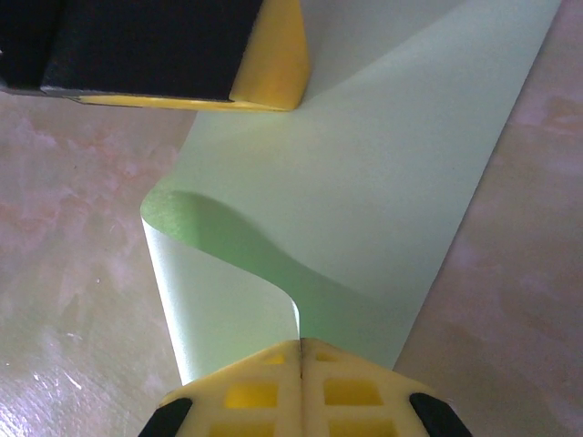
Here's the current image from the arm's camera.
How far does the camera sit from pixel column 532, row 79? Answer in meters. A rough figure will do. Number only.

0.09

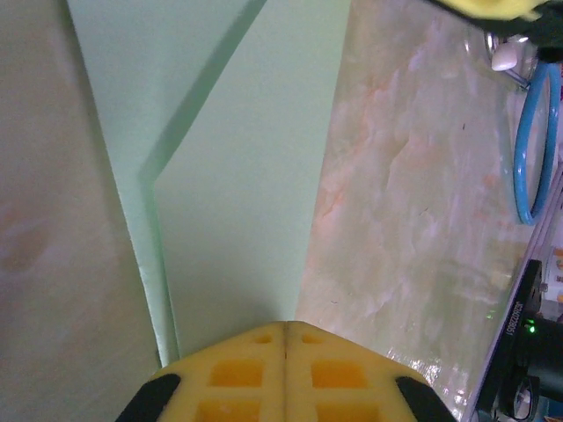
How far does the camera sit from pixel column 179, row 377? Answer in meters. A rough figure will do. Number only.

0.06

